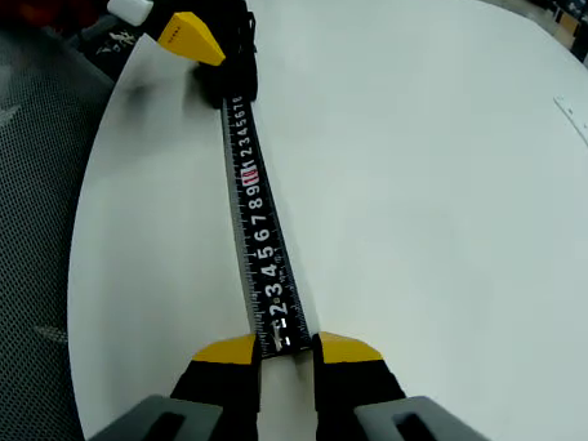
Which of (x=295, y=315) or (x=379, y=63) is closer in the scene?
(x=295, y=315)

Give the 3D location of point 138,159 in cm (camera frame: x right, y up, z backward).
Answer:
(-12.5, 4.8, -19.0)

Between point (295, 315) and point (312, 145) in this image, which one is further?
point (312, 145)

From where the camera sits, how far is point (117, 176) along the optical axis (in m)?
0.184

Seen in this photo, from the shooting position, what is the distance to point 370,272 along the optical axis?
5.70 inches

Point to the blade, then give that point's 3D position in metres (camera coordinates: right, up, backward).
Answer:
[255, 210], at (-0.020, 0.005, -0.146)

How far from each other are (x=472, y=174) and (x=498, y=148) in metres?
0.054

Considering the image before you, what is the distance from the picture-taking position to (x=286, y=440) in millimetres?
105

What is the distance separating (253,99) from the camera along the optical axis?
20.5 centimetres

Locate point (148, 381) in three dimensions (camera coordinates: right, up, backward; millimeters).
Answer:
(-81, -92, -118)

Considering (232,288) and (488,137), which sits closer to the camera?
(232,288)

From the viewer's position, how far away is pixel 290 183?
173 millimetres

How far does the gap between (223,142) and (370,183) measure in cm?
10.8

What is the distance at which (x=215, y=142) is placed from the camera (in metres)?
0.192

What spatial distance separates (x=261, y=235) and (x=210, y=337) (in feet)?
0.203

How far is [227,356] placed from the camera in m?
0.088

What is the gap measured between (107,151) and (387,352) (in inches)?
10.31

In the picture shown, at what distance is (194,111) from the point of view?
21.1cm
